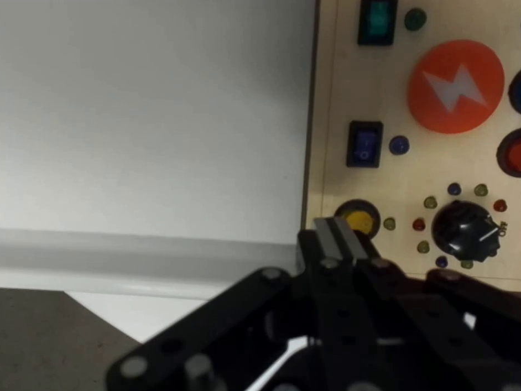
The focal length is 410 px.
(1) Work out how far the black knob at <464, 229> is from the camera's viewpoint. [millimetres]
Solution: 188 millimetres
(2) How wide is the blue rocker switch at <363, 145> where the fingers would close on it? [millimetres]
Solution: 16 millimetres
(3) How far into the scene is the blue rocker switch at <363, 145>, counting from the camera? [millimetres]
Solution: 191 millimetres
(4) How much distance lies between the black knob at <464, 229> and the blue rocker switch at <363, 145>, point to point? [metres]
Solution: 0.061 metres
